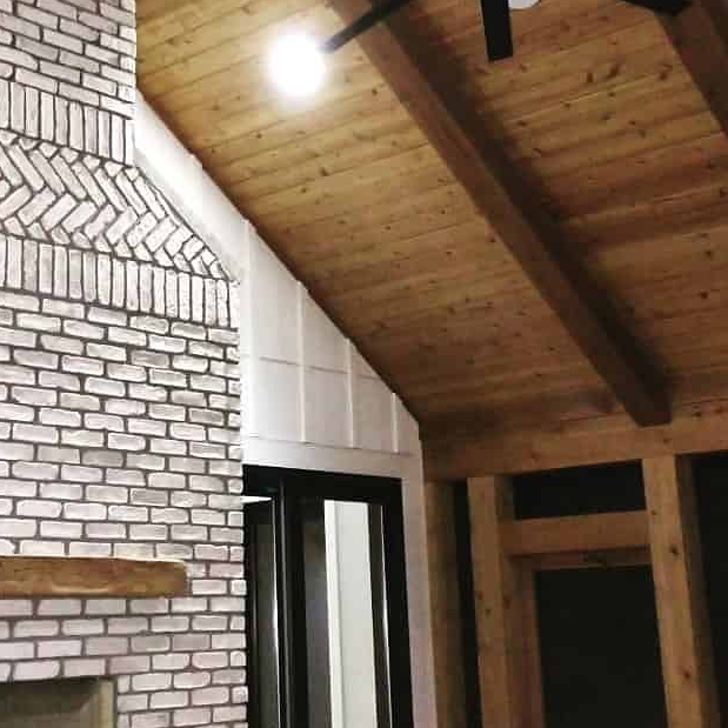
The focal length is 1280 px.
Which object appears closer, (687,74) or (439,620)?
(687,74)

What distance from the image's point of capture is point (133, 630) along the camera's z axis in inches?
198

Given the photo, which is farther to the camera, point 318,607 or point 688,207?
point 318,607

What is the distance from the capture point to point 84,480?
494 cm

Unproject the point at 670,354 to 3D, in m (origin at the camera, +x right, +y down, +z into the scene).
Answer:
(1.52, -0.05, 6.46)

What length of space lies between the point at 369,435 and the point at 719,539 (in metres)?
1.91

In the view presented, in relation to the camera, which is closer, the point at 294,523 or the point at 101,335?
the point at 101,335

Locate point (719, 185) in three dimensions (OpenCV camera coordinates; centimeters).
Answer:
(154, -78, 559)

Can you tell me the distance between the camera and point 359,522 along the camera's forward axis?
286 inches

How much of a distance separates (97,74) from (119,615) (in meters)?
2.26

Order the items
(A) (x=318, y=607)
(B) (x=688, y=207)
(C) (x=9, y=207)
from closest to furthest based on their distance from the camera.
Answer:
(C) (x=9, y=207), (B) (x=688, y=207), (A) (x=318, y=607)

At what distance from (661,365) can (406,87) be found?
204 centimetres

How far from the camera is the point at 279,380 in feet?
22.0

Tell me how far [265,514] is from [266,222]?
5.07ft

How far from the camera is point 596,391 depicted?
267 inches

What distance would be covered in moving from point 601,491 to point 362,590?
1434 millimetres

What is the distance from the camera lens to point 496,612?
7.06 meters

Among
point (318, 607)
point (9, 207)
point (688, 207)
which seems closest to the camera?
point (9, 207)

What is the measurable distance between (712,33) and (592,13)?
0.53 meters

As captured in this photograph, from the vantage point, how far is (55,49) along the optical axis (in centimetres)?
520

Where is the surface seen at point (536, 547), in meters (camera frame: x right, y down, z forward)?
(0.92, 0.98, 7.05)

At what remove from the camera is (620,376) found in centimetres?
635

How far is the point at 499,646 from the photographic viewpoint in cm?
703
